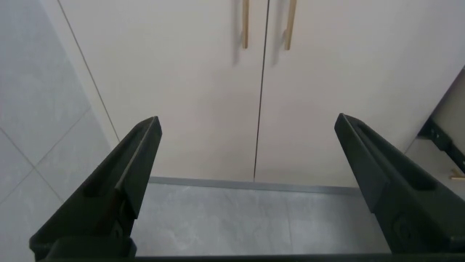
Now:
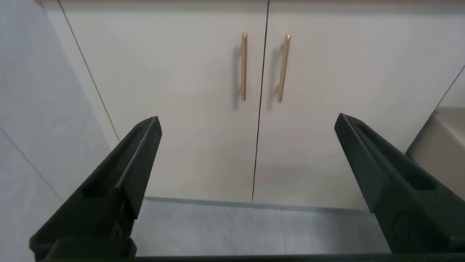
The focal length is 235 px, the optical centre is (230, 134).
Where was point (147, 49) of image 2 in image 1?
out of view
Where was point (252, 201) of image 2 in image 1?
[254, 181]
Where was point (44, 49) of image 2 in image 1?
out of view
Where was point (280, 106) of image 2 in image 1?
[286, 59]
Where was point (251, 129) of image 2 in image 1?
[253, 89]
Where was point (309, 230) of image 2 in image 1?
[316, 213]
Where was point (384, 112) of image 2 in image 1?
[407, 65]
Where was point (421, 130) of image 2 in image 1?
[448, 89]
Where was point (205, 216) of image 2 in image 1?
[203, 199]
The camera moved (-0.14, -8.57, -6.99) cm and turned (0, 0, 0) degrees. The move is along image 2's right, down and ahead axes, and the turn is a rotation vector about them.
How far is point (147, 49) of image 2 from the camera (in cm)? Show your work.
In image 1: out of view, so can't triangulate
Estimated depth: about 47.3 cm
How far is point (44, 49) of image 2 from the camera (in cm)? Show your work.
In image 1: out of view, so can't triangulate
Estimated depth: about 45.0 cm
